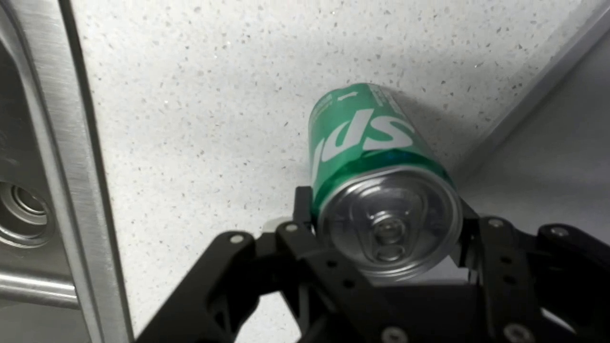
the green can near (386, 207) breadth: 56mm
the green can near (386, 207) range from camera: 133mm
